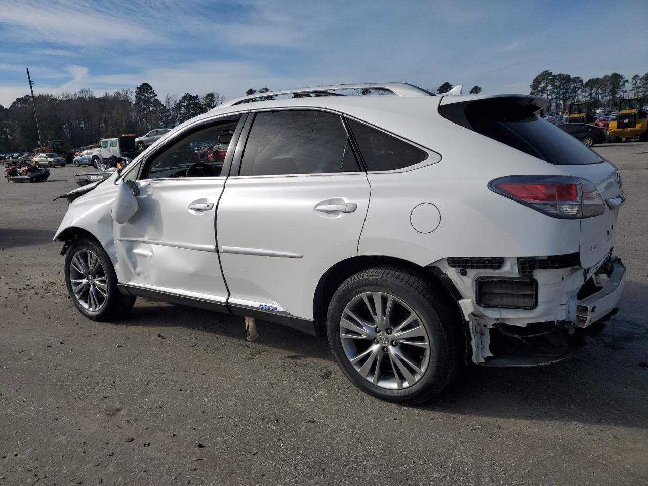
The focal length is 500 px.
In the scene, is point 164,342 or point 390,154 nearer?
point 390,154

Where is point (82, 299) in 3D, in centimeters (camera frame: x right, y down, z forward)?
(-231, 54, 477)

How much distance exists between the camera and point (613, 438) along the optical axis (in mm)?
2635

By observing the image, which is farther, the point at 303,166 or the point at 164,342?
the point at 164,342

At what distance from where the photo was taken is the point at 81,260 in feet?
15.4

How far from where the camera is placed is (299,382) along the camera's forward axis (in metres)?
3.39

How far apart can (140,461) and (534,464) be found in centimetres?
199

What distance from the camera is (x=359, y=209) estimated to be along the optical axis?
2955 millimetres

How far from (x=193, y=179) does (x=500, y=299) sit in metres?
2.39

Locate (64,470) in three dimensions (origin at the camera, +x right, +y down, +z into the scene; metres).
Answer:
(-1.32, 1.16, 2.54)

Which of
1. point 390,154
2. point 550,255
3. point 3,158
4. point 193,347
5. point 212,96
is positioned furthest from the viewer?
point 3,158

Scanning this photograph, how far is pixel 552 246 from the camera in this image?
252 centimetres

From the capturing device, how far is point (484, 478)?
2.36 meters

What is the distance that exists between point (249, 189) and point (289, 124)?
0.53 m

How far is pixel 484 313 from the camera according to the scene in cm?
268

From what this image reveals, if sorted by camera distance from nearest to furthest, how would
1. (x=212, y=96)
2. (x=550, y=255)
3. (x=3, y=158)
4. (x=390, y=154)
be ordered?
(x=550, y=255) → (x=390, y=154) → (x=212, y=96) → (x=3, y=158)

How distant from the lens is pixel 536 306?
2588mm

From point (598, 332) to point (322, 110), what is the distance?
2286 mm

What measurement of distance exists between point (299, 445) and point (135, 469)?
839 mm

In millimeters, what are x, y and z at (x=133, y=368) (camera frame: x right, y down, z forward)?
(-1403, 924, 3689)

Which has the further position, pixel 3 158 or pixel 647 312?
pixel 3 158

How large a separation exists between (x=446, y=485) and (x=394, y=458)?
0.30 m

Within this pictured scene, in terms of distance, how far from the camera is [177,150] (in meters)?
4.18
